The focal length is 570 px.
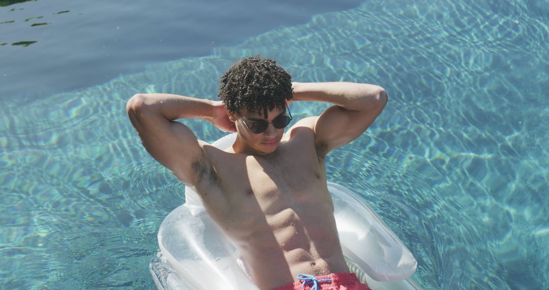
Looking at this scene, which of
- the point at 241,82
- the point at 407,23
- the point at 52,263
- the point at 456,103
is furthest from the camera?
the point at 407,23

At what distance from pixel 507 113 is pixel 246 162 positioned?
2808mm

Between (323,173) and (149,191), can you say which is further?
(149,191)

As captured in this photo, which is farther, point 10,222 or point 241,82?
point 10,222

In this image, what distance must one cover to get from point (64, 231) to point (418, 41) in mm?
3723

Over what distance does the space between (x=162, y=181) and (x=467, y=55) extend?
3154mm

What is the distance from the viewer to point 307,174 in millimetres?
2828

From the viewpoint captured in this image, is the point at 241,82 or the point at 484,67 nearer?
the point at 241,82

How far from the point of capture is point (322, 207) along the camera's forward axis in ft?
9.08

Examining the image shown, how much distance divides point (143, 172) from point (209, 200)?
1528 millimetres

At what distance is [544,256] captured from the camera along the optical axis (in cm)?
347

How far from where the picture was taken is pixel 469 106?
479cm

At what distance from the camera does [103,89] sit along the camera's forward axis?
504 centimetres

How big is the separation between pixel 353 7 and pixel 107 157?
328cm

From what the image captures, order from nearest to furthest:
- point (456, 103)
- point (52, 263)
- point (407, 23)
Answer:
1. point (52, 263)
2. point (456, 103)
3. point (407, 23)

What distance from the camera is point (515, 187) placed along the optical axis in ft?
13.2

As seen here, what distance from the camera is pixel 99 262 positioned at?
133 inches

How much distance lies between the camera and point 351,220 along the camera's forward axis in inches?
123

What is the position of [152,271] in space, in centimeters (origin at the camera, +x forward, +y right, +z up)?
(303, -65, -68)

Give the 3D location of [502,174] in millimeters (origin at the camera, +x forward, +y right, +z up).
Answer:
(4113, 1655, -216)

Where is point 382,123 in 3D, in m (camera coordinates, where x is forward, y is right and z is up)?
(4.61, 0.88, 0.17)

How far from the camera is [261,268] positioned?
104 inches

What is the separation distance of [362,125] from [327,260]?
76 centimetres
